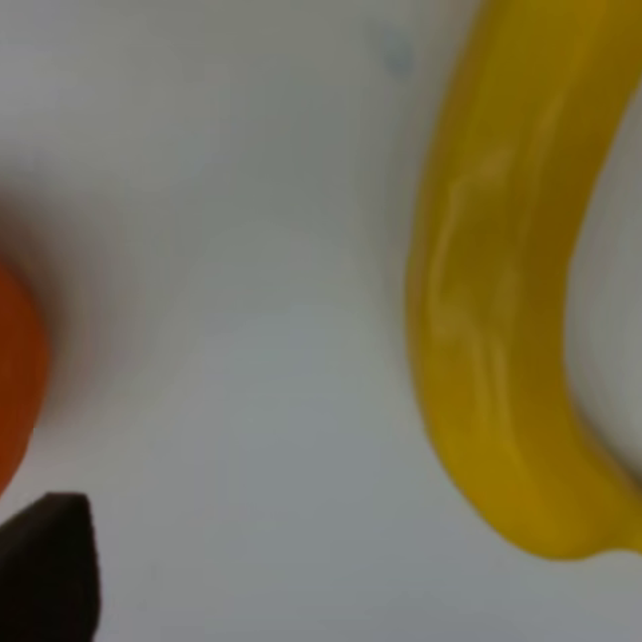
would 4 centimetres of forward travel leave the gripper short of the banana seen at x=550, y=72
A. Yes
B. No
A
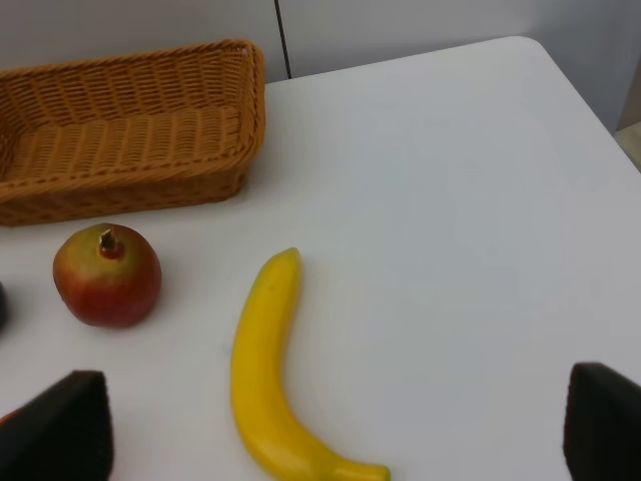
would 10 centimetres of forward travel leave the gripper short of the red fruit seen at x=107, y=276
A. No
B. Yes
B
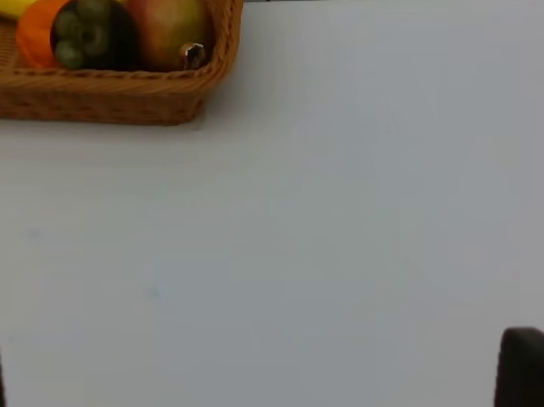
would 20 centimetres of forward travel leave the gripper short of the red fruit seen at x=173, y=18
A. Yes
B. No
A
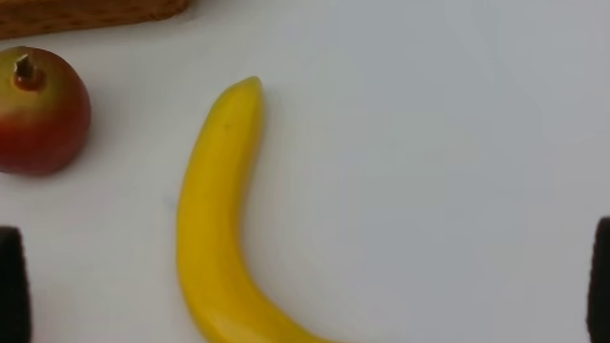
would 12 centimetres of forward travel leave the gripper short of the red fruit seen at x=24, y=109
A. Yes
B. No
A
